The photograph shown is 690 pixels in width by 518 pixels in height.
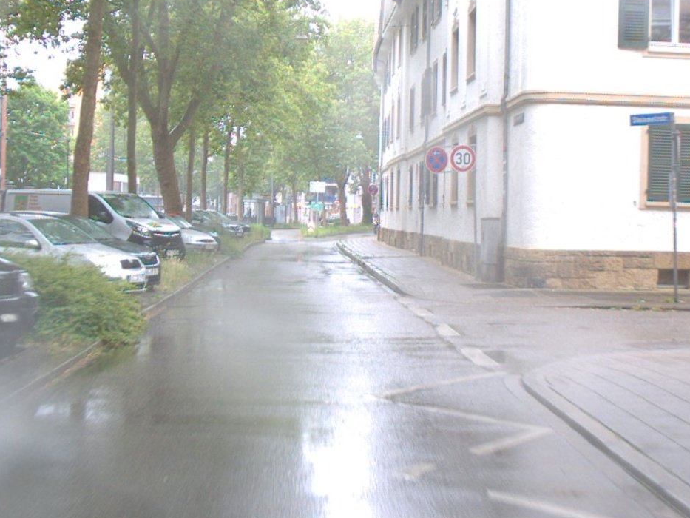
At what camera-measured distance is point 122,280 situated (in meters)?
17.0

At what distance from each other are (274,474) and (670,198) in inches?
747

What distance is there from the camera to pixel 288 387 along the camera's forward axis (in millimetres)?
10638

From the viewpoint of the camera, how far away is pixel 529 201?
2432 centimetres

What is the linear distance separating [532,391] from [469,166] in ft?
55.7

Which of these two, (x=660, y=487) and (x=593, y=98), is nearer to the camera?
(x=660, y=487)

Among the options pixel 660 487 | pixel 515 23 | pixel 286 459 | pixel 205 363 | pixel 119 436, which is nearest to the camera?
pixel 660 487

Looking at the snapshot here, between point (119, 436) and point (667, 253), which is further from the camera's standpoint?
point (667, 253)

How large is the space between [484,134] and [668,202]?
5.01 metres

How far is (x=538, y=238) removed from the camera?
24221 mm

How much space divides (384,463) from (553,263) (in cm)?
1721

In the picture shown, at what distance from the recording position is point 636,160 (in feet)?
79.9

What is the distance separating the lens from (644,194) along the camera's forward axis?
961 inches

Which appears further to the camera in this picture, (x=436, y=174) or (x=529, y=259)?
(x=436, y=174)

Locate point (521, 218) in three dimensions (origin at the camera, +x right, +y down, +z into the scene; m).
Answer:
(3.66, -0.80, 24.74)

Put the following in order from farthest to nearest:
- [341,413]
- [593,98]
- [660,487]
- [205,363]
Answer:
1. [593,98]
2. [205,363]
3. [341,413]
4. [660,487]

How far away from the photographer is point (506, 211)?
26.9m

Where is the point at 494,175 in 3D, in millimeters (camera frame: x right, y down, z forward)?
(3400, -1831, 27204)

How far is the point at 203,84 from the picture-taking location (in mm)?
44251

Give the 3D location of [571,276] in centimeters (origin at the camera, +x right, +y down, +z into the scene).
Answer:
(455, 33, 2414)

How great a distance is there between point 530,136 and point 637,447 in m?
16.8

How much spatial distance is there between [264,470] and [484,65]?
21.8m

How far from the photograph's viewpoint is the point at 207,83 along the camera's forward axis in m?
44.0
